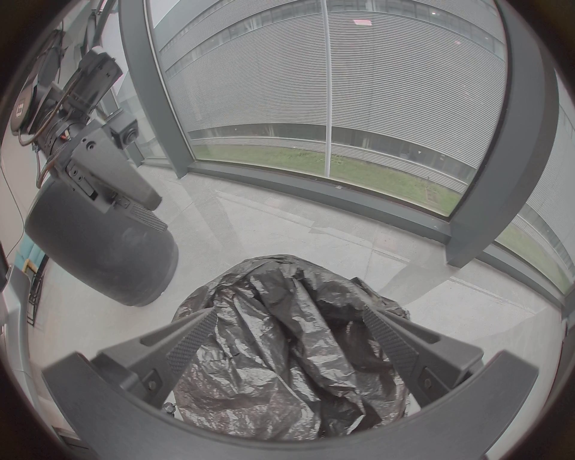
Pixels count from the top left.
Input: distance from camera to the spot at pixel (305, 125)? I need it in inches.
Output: 16.9
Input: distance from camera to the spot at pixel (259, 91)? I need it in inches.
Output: 15.7
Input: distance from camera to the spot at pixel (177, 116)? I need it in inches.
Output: 25.3
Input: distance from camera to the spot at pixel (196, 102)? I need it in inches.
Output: 21.0
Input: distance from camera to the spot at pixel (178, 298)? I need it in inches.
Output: 15.1
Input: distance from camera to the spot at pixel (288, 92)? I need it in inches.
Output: 14.5
